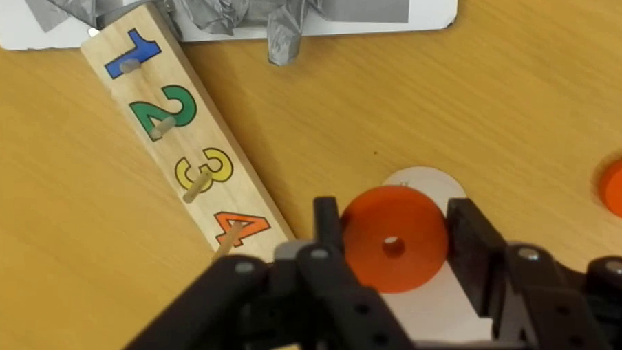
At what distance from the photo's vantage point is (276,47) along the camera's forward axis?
275 millimetres

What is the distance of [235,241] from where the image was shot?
0.337 metres

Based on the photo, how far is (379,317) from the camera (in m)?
0.095

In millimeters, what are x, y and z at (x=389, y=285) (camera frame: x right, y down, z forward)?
(25, 36, 164)

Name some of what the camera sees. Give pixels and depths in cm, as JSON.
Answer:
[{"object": "orange disc", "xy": [373, 223], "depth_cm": 15.8}]

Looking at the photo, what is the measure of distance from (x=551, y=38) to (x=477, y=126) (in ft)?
0.200

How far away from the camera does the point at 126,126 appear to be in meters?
0.338

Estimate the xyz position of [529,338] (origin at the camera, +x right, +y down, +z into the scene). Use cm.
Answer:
(4.1, 3.1, 9.6)

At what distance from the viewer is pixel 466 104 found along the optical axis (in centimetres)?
29.5

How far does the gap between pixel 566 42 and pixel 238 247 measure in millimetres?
232

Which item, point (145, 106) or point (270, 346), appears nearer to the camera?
point (270, 346)

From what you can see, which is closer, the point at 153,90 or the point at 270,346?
the point at 270,346

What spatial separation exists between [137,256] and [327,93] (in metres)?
0.190

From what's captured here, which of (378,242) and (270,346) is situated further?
(378,242)

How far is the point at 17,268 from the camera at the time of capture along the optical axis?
401 mm

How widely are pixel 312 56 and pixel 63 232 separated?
23.3 centimetres

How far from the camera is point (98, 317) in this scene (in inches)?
15.88

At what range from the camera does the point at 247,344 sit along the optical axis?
0.385 ft
